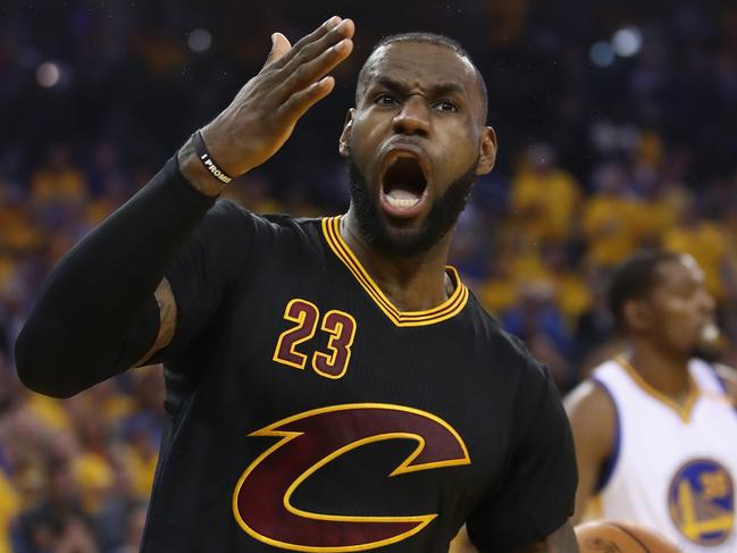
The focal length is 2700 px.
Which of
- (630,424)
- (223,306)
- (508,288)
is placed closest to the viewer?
(223,306)

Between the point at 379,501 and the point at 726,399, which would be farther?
the point at 726,399

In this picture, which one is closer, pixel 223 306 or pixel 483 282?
pixel 223 306

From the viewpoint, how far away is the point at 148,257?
434 cm

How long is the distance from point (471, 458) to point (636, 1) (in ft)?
65.0

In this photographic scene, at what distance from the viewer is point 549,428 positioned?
5844 millimetres

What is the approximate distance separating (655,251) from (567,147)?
481 inches

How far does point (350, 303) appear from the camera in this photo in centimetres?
546

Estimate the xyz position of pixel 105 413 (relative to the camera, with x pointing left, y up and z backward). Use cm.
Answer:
(152, -79, -1563)

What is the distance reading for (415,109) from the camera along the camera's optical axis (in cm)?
540

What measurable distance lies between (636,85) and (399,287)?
62.5 ft

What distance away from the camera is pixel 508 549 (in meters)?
5.93

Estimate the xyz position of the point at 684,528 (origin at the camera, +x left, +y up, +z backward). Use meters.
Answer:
(-1.20, -0.96, -10.27)

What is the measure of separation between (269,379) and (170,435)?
0.93 feet

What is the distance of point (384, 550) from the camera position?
5.23 m

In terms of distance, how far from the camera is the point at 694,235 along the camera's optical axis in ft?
68.3

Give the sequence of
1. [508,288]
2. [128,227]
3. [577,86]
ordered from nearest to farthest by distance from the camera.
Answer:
[128,227], [508,288], [577,86]

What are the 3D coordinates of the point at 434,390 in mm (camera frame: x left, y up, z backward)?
(-133, -230, -5473)

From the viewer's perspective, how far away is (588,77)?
80.2 feet

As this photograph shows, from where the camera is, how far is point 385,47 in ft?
18.7

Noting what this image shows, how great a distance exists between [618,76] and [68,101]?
5.50m

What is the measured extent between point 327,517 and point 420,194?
31.8 inches
